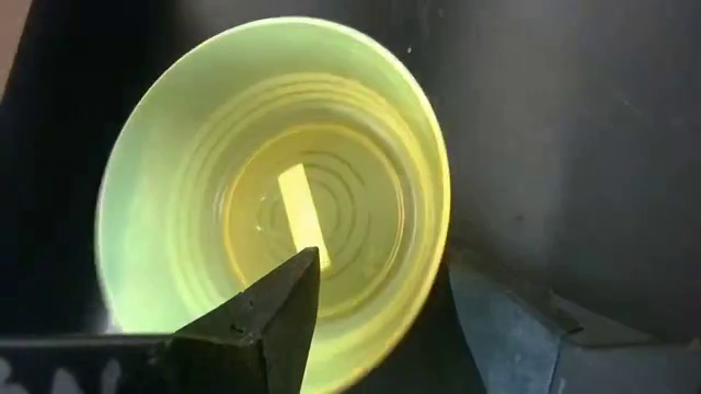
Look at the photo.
### left or right of the jaws: the yellow bowl @ (x=274, y=197)
left

### Homework: in the wrist camera image, how far above or below the gripper axis is the yellow bowl @ (x=274, y=197)?
up: 0.004 meters

### Given the gripper's current pointing direction, how far ahead of the fingertips is the yellow bowl @ (x=274, y=197)?
0.050 meters

